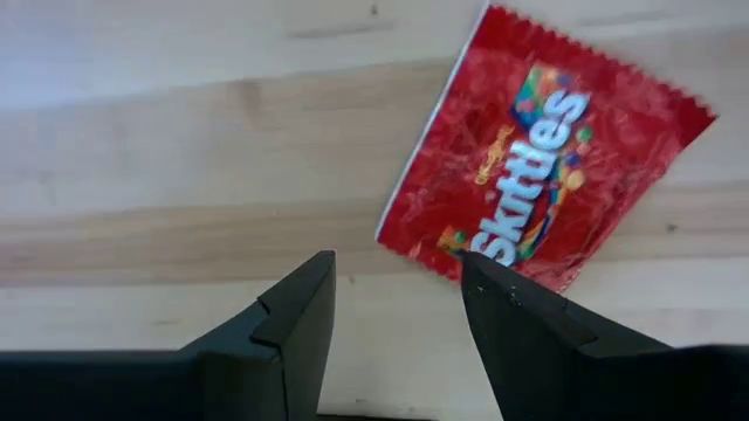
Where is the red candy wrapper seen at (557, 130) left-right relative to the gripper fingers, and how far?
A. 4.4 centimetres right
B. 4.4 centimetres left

A

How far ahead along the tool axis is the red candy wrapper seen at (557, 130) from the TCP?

1.8 centimetres

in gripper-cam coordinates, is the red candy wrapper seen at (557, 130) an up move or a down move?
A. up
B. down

A

